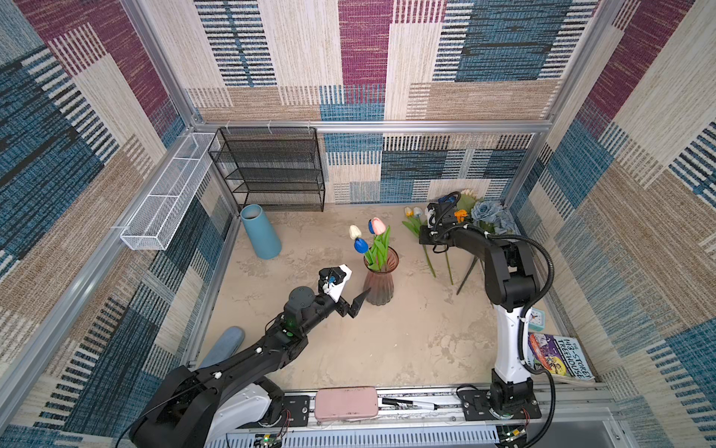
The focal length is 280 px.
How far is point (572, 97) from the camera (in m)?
0.90
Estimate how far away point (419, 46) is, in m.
0.80
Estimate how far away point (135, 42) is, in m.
0.73
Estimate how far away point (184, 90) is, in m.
0.88
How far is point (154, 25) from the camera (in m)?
0.75
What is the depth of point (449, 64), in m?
0.84
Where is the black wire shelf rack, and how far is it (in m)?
(272, 168), 1.125 m
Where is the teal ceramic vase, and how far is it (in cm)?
(259, 231), 92.0 cm
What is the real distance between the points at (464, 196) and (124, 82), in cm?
111.3
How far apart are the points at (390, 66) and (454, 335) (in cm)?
83.8
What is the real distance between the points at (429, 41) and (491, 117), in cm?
35.4
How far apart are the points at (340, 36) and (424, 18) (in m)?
0.23
